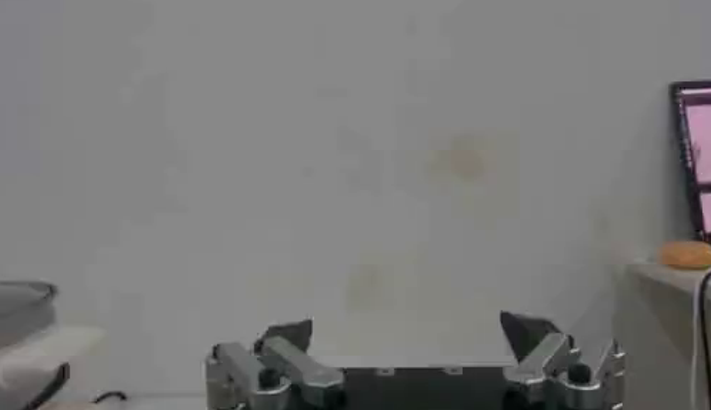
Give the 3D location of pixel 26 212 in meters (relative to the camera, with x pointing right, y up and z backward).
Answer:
(-0.481, -0.011, -0.709)

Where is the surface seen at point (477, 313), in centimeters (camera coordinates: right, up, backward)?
(18.7, -16.5, -69.5)

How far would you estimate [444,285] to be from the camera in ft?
2.280

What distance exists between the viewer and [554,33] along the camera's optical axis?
0.685m

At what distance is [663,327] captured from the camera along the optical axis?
2.264 feet

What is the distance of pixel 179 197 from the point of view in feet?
2.299

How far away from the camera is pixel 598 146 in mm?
687

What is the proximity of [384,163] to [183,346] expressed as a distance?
1.332 feet

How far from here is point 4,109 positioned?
703mm

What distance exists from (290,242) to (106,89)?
0.346m

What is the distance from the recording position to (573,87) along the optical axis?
686 millimetres

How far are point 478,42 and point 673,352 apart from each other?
1.866 feet

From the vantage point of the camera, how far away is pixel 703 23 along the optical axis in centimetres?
68.2

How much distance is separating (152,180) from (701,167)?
2.678 feet

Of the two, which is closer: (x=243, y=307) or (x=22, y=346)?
(x=22, y=346)

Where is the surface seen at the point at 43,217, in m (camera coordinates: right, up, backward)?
(-0.457, -0.019, -0.708)

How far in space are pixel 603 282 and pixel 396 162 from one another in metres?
0.369

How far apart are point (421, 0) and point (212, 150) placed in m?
0.379

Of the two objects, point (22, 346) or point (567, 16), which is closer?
point (22, 346)

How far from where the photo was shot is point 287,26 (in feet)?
2.266
